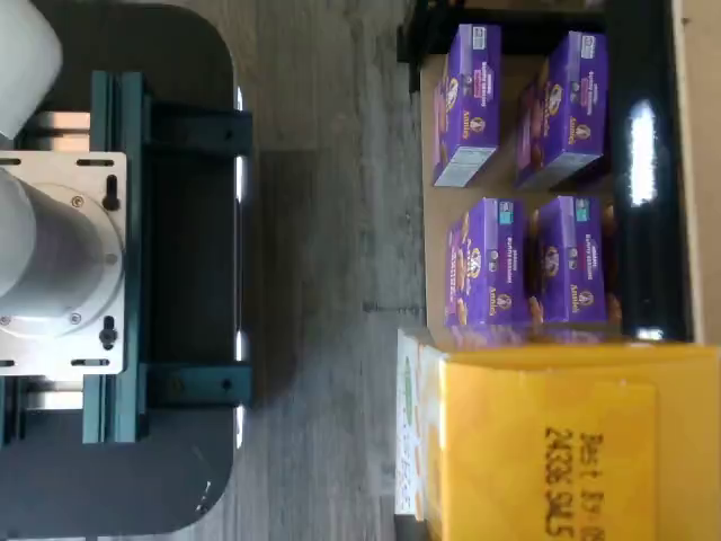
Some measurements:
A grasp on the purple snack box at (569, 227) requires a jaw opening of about 7.0 centimeters.
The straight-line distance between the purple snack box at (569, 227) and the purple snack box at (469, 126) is 15.7 centimeters.
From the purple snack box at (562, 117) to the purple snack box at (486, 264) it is 19.4 centimeters.
